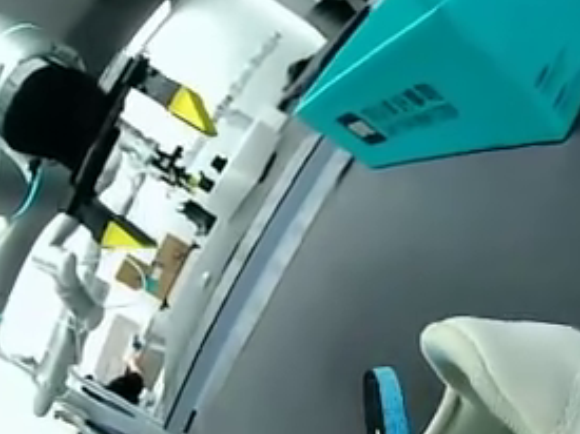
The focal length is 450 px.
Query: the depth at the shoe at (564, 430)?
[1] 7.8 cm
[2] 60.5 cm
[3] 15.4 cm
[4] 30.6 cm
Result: [1]
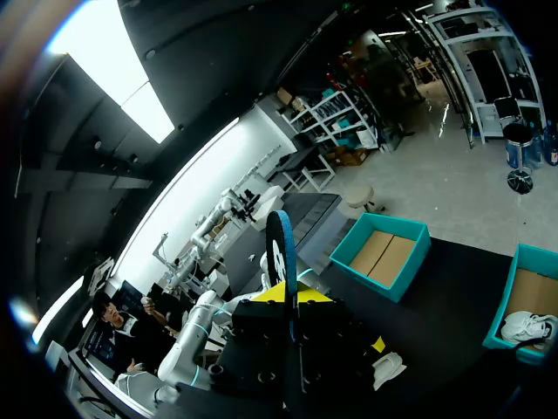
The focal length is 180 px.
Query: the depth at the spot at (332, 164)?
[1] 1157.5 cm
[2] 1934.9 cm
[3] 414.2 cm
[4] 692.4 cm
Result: [3]
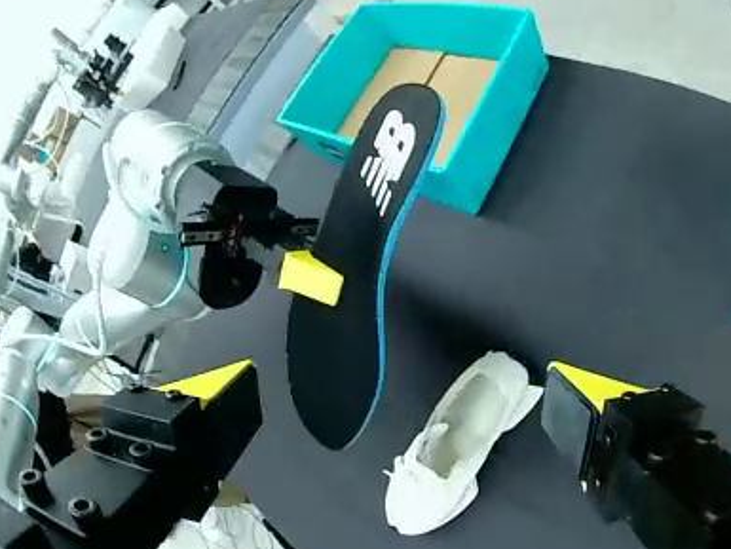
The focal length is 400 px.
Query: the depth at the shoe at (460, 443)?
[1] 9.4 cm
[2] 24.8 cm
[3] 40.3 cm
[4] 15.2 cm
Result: [3]
